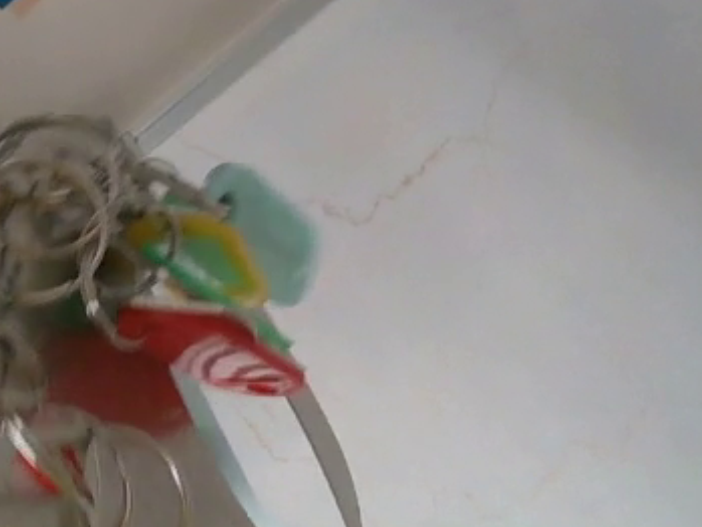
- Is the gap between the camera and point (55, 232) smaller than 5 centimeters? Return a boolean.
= False
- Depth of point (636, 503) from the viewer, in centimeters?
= 39.4
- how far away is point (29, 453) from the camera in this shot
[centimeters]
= 10.2
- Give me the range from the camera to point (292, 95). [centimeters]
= 62.5
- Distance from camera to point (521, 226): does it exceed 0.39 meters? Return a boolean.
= True
